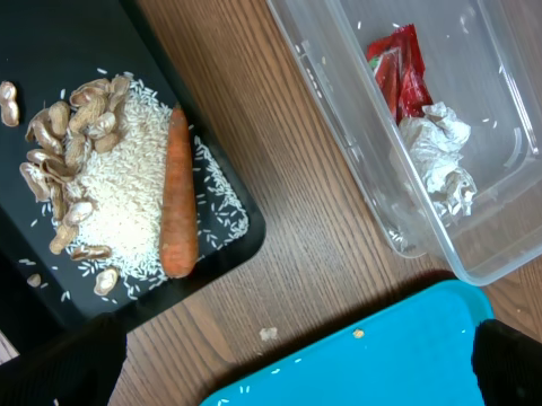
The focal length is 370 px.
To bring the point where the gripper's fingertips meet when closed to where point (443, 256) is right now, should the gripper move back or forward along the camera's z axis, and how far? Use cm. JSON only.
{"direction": "forward", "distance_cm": 13.5}

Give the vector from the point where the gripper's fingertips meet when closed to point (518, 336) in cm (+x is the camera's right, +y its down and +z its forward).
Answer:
(4.8, -0.4, -1.9)

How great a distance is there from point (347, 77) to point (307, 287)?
18.1cm

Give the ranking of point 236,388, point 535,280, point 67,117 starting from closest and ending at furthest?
point 67,117, point 236,388, point 535,280

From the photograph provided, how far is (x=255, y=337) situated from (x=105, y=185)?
0.573 feet

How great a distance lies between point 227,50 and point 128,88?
0.263 feet

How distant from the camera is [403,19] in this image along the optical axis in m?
0.30

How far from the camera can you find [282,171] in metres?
0.31

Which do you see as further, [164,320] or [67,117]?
[164,320]

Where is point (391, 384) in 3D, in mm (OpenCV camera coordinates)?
(117, 176, 345)

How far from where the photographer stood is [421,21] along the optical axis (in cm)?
30.4

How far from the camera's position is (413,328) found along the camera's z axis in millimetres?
340

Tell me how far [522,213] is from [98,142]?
342mm

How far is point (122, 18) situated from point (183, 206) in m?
0.14

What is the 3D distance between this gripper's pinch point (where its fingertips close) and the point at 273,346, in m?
0.25

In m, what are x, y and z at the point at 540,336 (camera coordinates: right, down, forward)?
(0.290, 0.144, 0.368)

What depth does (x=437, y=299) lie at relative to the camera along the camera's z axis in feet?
1.12

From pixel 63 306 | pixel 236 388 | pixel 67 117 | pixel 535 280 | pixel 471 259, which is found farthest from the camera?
pixel 535 280

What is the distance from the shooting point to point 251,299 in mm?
317

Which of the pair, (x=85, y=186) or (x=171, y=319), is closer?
(x=85, y=186)

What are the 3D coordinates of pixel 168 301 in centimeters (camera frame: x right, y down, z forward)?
(-8.0, 7.8, 29.5)

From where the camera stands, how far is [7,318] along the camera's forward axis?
0.26 m

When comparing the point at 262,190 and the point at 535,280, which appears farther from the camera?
the point at 535,280

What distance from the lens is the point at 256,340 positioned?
0.32m

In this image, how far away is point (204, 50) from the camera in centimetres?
28.8

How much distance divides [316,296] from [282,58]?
20.5 cm

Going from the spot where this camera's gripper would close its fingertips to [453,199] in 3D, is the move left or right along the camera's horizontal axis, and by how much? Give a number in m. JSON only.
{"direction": "right", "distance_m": 0.122}
